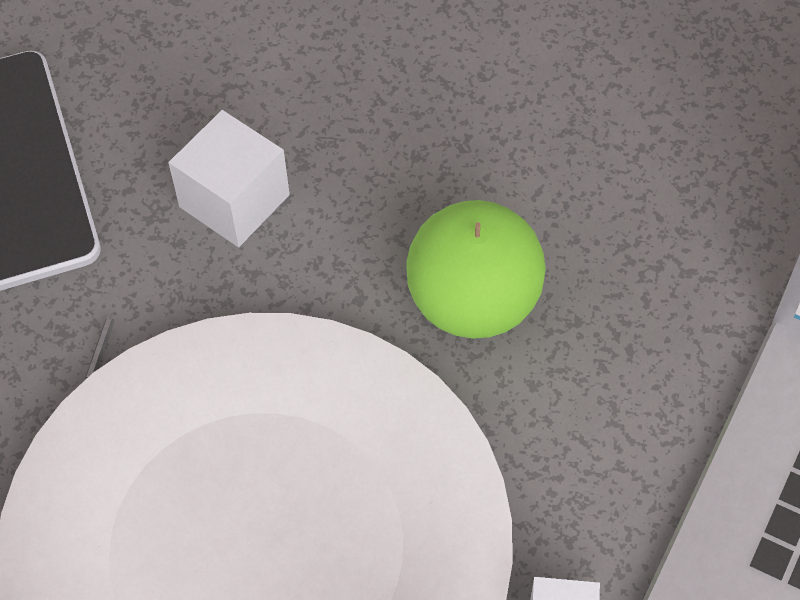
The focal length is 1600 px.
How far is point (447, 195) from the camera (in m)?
0.875
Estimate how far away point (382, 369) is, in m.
0.808
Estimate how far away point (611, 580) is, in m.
0.764
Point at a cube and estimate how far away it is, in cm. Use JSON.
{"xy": [230, 178], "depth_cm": 83.1}
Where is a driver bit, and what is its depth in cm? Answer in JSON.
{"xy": [100, 346], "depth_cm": 82.6}
